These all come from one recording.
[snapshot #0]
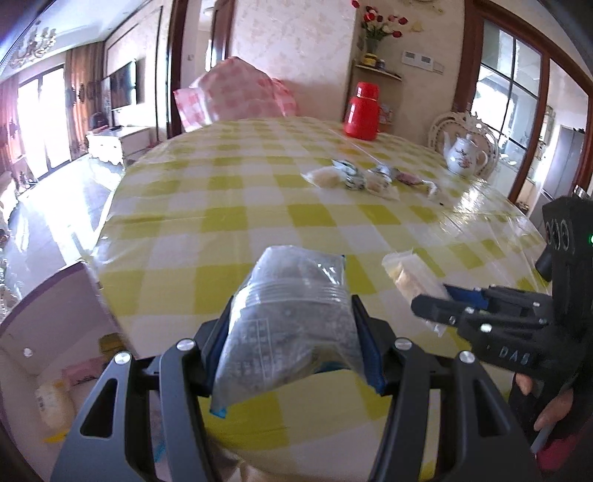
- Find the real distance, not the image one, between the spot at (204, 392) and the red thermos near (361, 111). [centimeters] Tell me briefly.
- About 92.1 centimeters apart.
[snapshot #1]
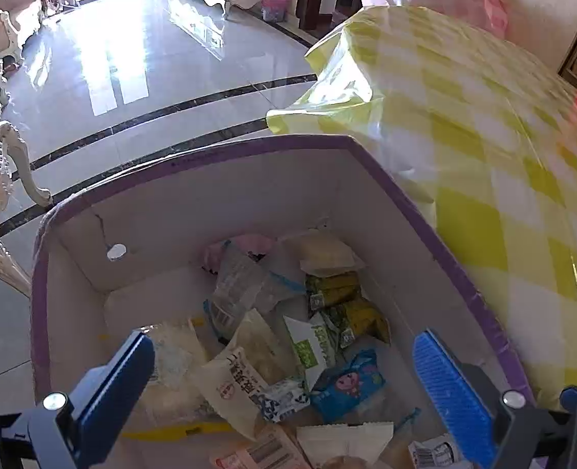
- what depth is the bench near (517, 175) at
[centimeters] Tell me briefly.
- About 23.9 centimeters.
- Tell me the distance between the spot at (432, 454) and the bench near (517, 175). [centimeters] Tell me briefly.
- About 25.3 centimeters, straight-line.
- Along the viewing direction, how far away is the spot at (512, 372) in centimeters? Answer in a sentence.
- The depth is 14.7 centimeters.
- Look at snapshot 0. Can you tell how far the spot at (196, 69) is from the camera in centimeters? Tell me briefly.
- Maybe 191.9 centimeters.
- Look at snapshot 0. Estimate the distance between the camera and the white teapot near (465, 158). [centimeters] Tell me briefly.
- 62.1 centimeters.
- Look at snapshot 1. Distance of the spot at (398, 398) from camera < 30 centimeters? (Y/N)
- Y.
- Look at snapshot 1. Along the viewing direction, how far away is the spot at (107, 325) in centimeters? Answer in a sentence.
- The camera is 23.8 centimeters from the spot at (107, 325).
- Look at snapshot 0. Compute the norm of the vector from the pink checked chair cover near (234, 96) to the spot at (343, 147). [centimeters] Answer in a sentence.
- It's about 86.3 centimeters.
